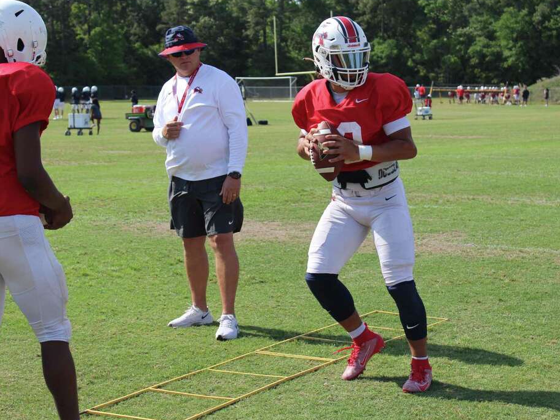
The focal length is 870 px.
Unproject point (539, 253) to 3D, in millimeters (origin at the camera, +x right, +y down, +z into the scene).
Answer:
(2723, 458, 9059)

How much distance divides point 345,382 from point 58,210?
7.14 ft

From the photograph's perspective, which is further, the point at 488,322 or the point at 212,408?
the point at 488,322

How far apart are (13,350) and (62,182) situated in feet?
34.7

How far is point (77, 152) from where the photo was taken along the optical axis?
23221 millimetres

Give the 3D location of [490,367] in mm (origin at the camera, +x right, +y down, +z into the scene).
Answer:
(1345, 1004, 5509)

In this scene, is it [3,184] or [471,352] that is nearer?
[3,184]

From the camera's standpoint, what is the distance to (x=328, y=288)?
541cm

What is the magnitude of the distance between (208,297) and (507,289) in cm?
264

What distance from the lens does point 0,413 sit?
4909 mm

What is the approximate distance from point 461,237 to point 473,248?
68 cm

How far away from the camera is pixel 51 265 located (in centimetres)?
404

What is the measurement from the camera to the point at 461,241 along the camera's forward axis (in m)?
9.91

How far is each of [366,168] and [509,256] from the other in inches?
166

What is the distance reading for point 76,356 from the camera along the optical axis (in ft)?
19.7

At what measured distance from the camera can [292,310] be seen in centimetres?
716

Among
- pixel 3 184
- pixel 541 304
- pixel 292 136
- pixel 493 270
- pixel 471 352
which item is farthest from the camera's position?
pixel 292 136

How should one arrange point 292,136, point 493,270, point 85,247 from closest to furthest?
point 493,270
point 85,247
point 292,136

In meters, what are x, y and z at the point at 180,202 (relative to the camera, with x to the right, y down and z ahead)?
(-0.77, -0.06, 6.79)

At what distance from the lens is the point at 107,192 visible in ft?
48.7

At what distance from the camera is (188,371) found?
567 cm

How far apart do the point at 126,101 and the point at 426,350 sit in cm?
7601

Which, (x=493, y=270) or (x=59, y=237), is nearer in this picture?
(x=493, y=270)
